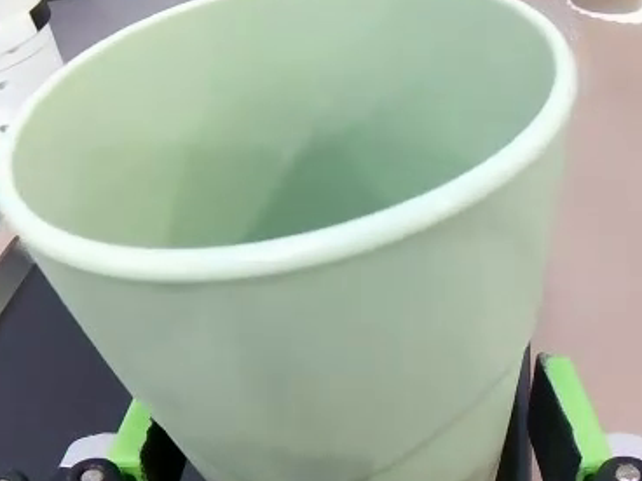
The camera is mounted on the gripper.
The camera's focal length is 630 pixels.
Estimate the distance from the camera to the cup at <314, 286>. Measure in cm. 5.9 centimeters.
distance camera the point at <225, 154>
Measure in cm. 13.7 centimeters.
Tell me how far into the scene the point at <328, 32> sits, measured from the camera. Measure in cm. 12.5 centimeters.
What is the distance between the camera and the point at <414, 453>? Measure in cm. 8.8 centimeters.
Which of the point at <637, 190> and the point at <632, 384> is at the greater distance from the camera? The point at <637, 190>.
Tell me the distance between the camera and the point at <182, 39>. Measure in cm. 11.9 centimeters.
